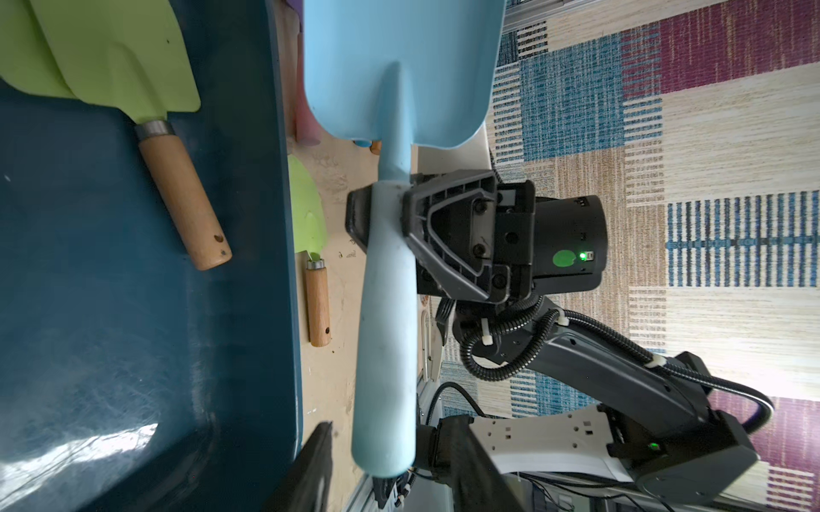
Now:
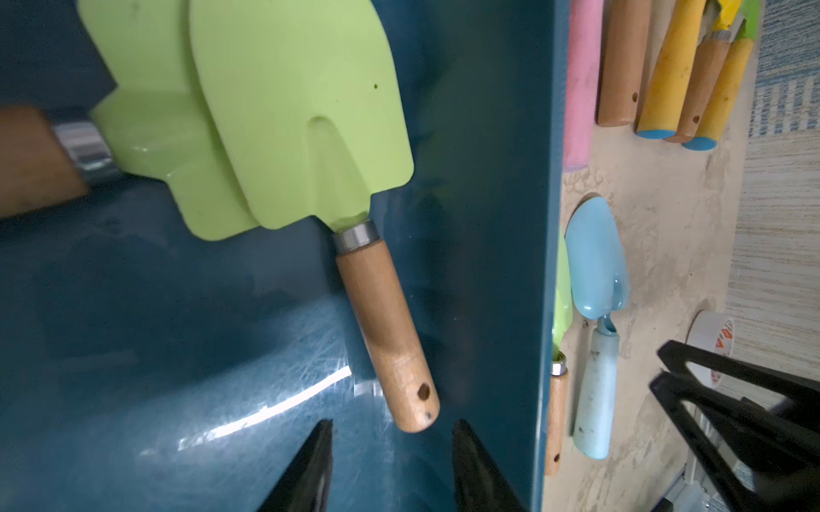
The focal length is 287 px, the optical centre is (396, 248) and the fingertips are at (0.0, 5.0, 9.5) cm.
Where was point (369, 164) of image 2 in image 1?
[162, 87]
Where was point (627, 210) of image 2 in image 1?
[353, 185]
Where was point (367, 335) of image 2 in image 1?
[167, 197]
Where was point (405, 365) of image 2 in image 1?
[202, 216]
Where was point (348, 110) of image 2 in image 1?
[145, 49]
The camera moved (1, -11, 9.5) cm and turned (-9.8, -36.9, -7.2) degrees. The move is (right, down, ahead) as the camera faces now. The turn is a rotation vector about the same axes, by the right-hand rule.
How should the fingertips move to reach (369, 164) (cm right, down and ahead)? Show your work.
Match in image 1: (162, 87)
Lens distortion: small, but non-square pixels can throw off triangulation
Estimated depth ≈ 11.7 cm
Right of the camera ≈ -1.1 cm
Down from the camera ≈ -3.2 cm
From the fingertips = (right, down, depth) − fingertips = (-1.1, -3.2, 11.7) − (0.0, 5.0, 9.5) = (-1.1, -8.2, 2.2) cm
Would closing now pinch that exact spot? no
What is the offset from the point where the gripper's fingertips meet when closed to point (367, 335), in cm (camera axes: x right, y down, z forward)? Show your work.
Match in image 1: (167, 197)
Lens distortion: small
With the camera's turn undone = (167, 197) rotated by (9.8, 36.9, 7.2) degrees = (392, 147)
Disparity in y = 147 − 335 = -188 px
Pixels from centre = 147 − 248 = -101 px
Depth = (focal length × move down − pixels from centre × move ahead) / disparity = (287 × (-11) − (-101) × 9.5) / (-188) = (-3157 − (-959.5)) / (-188) = -2197.5 / (-188) = 11.7 cm
Right of the camera ≈ -1.2 cm
Down from the camera ≈ 3.3 cm
From the fingertips = (right, down, depth) − fingertips = (-1.2, 3.3, 11.7) − (0.0, 5.0, 9.5) = (-1.2, -1.7, 2.2) cm
Would closing now pinch that exact spot? no
